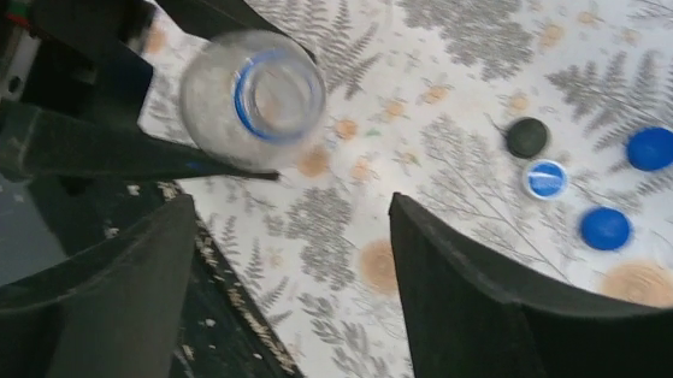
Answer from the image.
* **the blue cap at (654, 146) fingertip range:** 30 centimeters
* **the bottle at (253, 92) vs the black cap at (526, 136) closer to fingers:** the bottle
